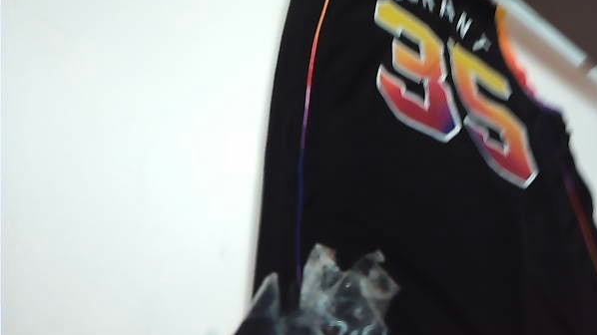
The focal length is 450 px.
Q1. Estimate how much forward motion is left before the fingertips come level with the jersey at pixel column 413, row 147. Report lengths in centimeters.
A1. 25.4

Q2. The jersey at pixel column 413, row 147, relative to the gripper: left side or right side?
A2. right

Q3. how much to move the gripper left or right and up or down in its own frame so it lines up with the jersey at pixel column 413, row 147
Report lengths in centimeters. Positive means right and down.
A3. 7.8, 12.5

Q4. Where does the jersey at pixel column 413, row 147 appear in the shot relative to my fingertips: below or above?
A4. above

